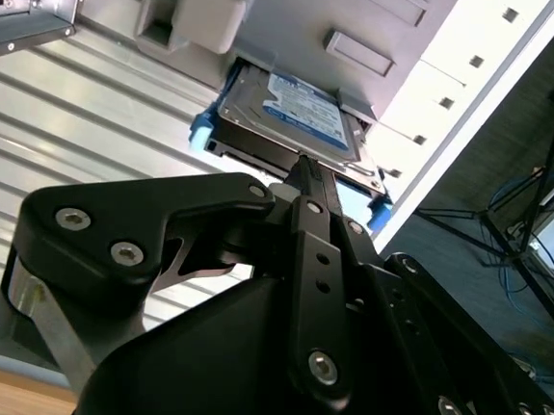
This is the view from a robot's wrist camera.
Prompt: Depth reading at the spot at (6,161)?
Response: 15.2 inches

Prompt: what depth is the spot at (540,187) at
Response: 42.5 inches

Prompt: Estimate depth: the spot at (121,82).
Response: 13.4 inches

